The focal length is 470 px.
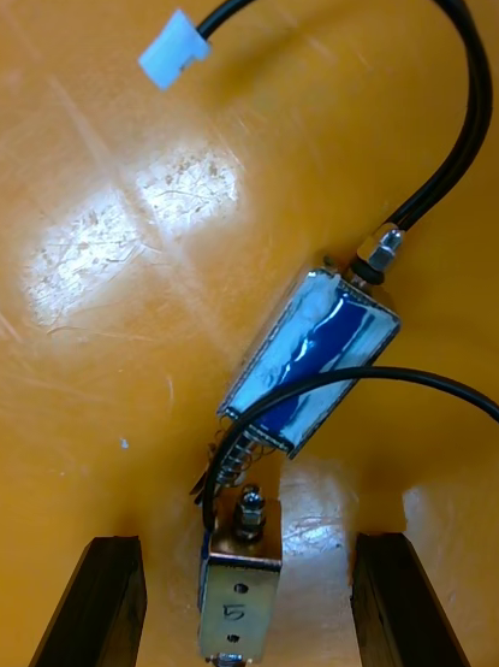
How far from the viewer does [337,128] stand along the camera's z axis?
7.5 centimetres

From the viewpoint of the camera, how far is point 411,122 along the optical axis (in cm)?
7.3

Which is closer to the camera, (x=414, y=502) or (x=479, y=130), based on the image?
(x=479, y=130)

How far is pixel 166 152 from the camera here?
0.257 ft

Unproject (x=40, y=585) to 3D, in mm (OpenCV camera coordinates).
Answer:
(-50, 61, 114)

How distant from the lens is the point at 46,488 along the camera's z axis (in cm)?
10.4

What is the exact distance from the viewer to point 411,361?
0.283ft

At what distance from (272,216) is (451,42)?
0.037m

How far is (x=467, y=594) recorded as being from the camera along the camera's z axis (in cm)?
10.3

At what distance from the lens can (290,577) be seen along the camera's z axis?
0.348 ft

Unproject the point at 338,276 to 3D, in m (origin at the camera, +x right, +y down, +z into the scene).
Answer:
(0.013, -0.008, 0.068)

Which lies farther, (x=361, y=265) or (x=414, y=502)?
(x=414, y=502)

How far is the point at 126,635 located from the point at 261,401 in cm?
5.3

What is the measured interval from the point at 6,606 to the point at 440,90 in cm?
14.6

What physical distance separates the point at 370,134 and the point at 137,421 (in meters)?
0.069

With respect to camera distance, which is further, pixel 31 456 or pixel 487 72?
pixel 31 456

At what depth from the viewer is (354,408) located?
9.1 cm

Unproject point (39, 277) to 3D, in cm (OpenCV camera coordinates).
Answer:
(-3.9, -1.0, 8.8)

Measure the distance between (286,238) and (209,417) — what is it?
3.8cm

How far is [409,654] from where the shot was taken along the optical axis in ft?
0.235

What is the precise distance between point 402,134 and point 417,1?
18 mm
